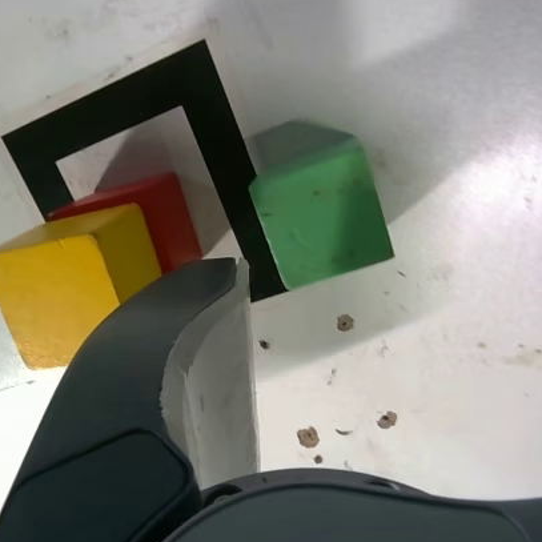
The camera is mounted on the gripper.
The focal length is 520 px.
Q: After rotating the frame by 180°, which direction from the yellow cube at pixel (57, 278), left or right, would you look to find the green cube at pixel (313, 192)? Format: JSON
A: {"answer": "left"}
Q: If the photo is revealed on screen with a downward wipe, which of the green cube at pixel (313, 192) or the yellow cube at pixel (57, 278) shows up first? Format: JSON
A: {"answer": "the green cube"}
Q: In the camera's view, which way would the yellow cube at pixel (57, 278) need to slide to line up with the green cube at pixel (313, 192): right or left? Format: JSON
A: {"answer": "right"}
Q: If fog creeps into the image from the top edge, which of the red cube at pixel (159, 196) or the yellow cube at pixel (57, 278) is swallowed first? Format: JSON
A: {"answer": "the red cube"}
